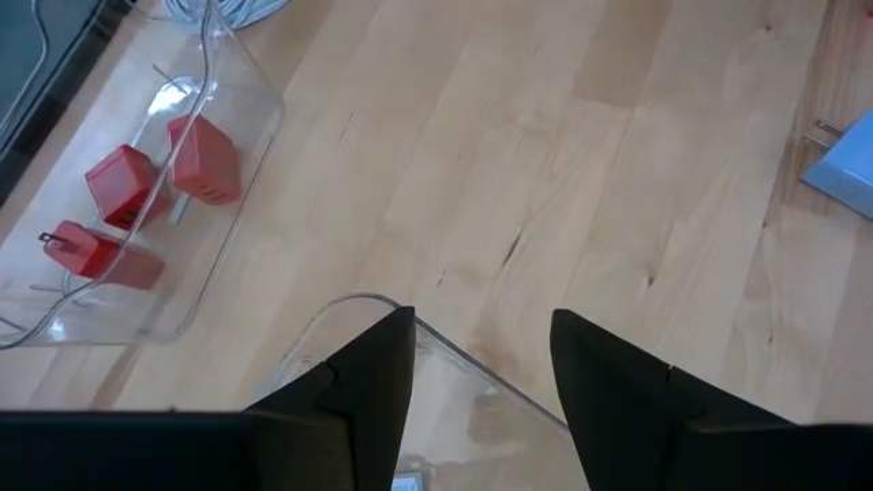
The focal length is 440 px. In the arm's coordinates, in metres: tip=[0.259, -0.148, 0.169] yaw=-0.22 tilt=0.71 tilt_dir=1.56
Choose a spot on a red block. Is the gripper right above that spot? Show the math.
Red block: pixel (208, 161)
Where the gripper would land: (508, 373)
Error right in the image ≈ -0.217 m
Error up in the image ≈ 0.158 m
Image right, in the arm's axes = (cos(yaw), sin(yaw)) = (cos(-0.22), sin(-0.22)) = (0.976, -0.218)
Image up, in the arm's axes = (-sin(yaw), cos(yaw)) = (0.218, 0.976)
Move = error right × image right + error up × image up = -0.217 × (0.976, -0.218) + 0.158 × (0.218, 0.976) = (-0.177, 0.202) m
New position = tip + move = (0.259, -0.148) + (-0.177, 0.202) = (0.082, 0.054) m
Length of the move = √((-0.177)² + 0.202²) = 0.269 m
Lined up (within 0.02 m)? 0.269 ≥ 0.02, so no
